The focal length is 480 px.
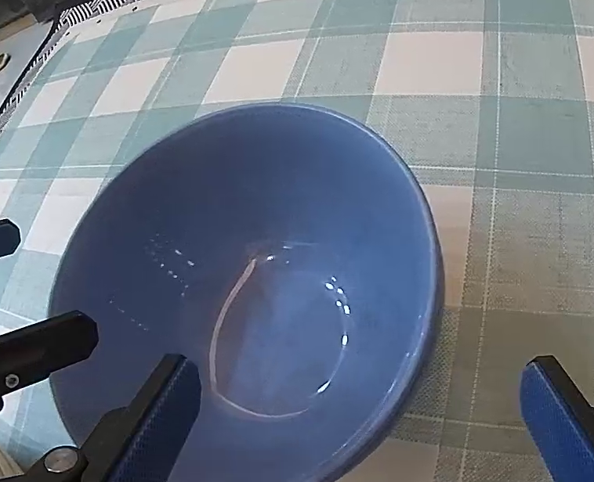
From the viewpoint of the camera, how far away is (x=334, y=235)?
0.249 meters

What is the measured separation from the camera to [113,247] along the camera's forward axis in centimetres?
24.6

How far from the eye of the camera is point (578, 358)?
8.95 inches

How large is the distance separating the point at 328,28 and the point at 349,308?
0.305 meters

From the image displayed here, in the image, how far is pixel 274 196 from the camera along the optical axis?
0.257m

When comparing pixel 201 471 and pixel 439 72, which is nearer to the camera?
pixel 201 471

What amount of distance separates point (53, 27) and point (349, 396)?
253.7cm

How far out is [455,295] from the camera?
272 mm

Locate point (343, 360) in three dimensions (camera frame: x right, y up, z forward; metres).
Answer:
(0.023, -0.061, 0.239)

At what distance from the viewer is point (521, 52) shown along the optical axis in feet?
1.129

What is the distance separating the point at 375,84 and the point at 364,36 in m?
0.068

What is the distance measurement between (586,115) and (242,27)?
1.172 ft

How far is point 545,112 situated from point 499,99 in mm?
37

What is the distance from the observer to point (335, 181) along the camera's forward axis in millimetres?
232

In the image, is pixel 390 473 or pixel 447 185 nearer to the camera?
pixel 390 473

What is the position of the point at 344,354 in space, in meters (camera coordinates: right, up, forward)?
(0.023, -0.058, 0.240)

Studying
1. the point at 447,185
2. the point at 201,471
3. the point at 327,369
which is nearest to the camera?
the point at 201,471

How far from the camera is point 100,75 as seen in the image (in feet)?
1.796

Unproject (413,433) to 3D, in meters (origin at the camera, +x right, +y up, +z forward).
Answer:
(0.061, -0.105, 0.243)

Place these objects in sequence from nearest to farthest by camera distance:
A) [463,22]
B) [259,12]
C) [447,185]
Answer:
[447,185] < [463,22] < [259,12]

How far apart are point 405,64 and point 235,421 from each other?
0.997 feet

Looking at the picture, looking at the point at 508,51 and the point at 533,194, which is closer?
the point at 533,194

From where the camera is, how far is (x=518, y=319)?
0.251 meters
